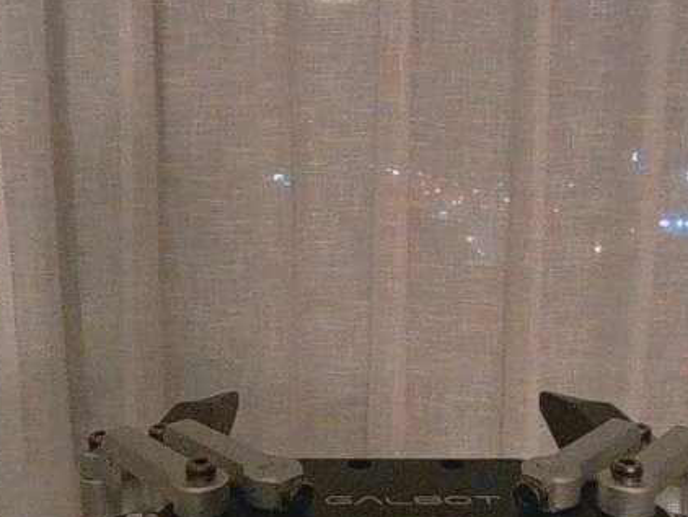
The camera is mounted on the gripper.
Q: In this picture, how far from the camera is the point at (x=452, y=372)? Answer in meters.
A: 0.633
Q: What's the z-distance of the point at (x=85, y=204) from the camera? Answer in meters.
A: 0.605
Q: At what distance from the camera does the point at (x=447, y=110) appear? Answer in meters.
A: 0.594
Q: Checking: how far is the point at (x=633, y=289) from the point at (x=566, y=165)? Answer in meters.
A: 0.138
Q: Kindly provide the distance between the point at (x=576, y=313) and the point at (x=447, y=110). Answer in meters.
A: 0.236
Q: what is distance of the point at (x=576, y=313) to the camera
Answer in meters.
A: 0.622
